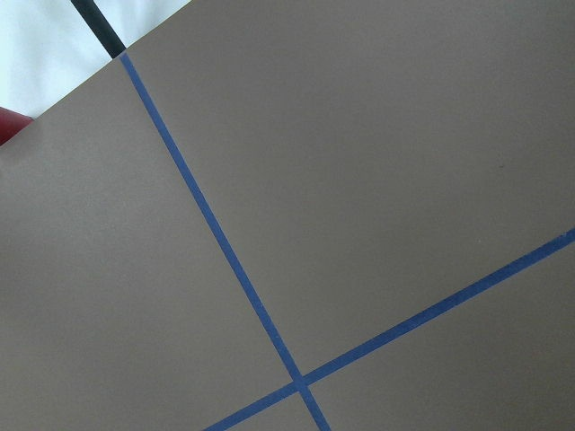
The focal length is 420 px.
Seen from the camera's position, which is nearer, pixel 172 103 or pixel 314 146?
pixel 314 146

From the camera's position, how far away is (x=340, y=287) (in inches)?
15.53

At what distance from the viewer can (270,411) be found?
403 mm

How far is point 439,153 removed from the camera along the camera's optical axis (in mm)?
381

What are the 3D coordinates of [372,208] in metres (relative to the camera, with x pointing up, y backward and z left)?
(0.009, -0.392, -0.079)

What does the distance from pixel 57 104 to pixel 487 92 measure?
1.492 ft

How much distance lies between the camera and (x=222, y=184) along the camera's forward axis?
0.43 m

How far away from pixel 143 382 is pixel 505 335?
35.3 cm

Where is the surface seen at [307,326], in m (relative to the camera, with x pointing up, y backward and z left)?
(-0.104, -0.399, -0.019)

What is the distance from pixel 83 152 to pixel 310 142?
0.26 meters

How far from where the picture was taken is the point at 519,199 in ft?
1.19

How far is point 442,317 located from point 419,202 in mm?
105

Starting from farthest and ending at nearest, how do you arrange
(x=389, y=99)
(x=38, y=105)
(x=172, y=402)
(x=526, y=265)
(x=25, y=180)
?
(x=38, y=105) > (x=25, y=180) > (x=172, y=402) > (x=389, y=99) > (x=526, y=265)

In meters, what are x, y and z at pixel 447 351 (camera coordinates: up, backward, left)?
(-0.119, -0.370, -0.142)

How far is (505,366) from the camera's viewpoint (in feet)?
1.18

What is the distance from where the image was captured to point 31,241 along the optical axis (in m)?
0.47

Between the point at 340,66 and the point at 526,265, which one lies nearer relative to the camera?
the point at 526,265

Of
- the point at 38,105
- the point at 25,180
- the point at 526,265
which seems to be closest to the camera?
the point at 526,265

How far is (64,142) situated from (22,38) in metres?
0.27

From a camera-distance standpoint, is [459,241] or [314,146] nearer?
[459,241]

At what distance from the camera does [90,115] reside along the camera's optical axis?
0.47m

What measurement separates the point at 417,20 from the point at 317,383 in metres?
0.35

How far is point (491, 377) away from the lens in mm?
361
